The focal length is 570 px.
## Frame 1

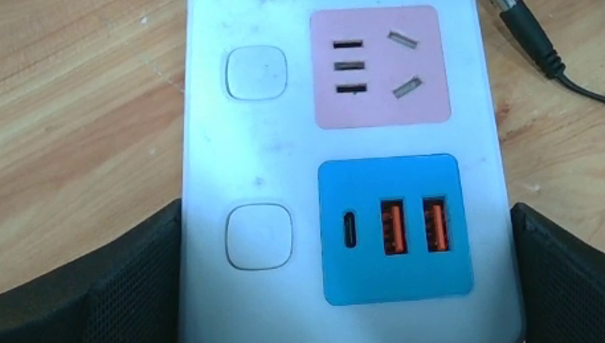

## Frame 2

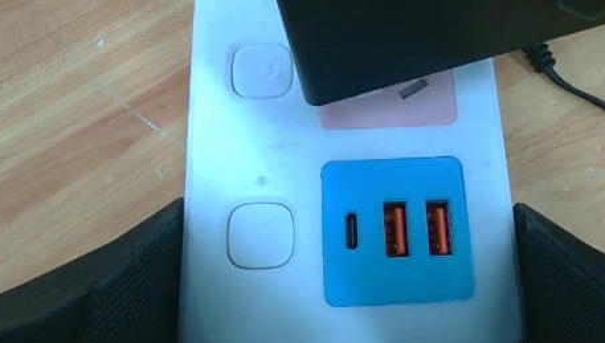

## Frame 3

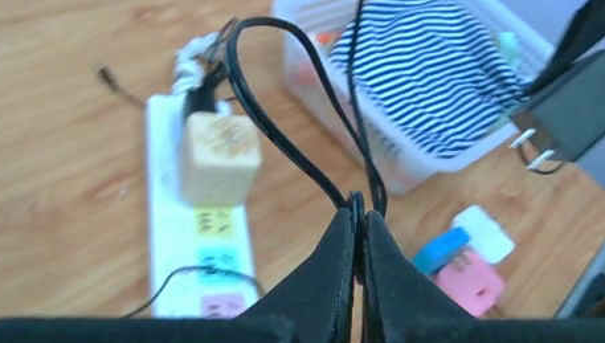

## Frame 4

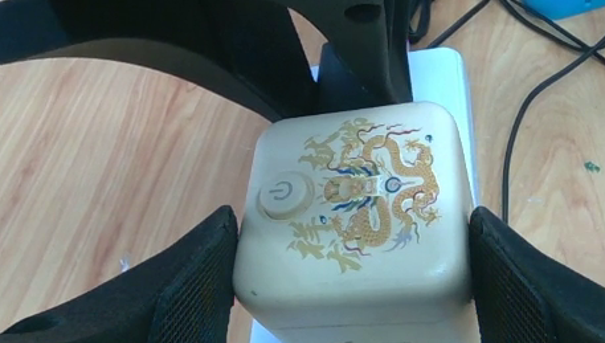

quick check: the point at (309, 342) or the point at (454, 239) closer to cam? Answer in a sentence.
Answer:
That's the point at (454, 239).
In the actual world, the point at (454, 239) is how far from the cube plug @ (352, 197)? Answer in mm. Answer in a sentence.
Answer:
That's roughly 27 mm.
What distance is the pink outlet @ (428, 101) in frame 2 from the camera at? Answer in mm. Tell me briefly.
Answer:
Somewhere near 140 mm.
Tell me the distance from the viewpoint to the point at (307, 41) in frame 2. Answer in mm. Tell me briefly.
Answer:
99 mm, roughly.
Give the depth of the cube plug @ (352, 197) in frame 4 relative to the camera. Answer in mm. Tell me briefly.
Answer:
Around 138 mm.
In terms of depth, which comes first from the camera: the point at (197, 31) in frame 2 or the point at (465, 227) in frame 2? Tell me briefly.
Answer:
Going with the point at (465, 227) in frame 2.
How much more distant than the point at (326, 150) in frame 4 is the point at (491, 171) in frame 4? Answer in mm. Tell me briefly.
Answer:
Something like 79 mm.
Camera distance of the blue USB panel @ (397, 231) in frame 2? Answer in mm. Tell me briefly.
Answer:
131 mm, roughly.
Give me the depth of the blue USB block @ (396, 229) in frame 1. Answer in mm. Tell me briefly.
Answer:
Estimated at 132 mm.
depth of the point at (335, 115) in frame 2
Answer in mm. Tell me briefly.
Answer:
140 mm or so.
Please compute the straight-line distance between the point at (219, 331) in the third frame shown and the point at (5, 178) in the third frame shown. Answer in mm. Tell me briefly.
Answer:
Best guess: 518 mm.
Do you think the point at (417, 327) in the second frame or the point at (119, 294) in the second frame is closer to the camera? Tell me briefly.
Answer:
The point at (119, 294) in the second frame, I think.
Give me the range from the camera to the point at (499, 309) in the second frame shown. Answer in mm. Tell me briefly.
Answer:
125 mm, roughly.
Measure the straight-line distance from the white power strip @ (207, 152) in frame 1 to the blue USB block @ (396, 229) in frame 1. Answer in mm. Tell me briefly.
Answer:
Somewhere around 49 mm.
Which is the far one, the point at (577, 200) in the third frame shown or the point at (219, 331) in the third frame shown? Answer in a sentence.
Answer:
My answer is the point at (577, 200) in the third frame shown.
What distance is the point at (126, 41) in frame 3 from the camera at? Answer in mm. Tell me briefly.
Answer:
638 mm or so.
